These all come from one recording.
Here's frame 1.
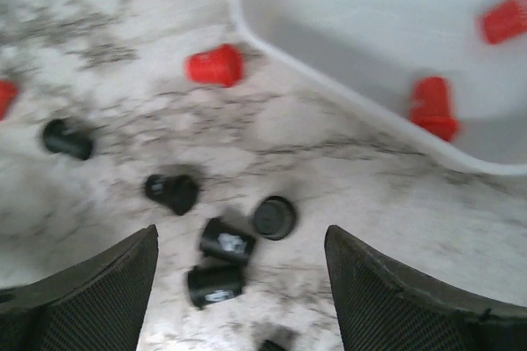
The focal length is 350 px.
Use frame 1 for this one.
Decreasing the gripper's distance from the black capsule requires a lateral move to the left.
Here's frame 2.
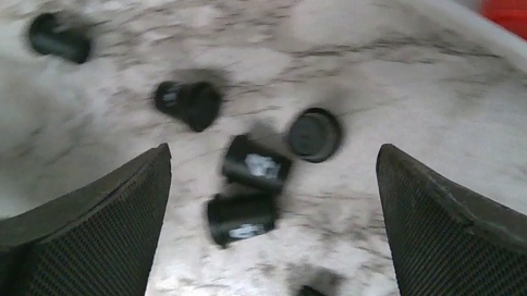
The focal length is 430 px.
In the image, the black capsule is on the left.
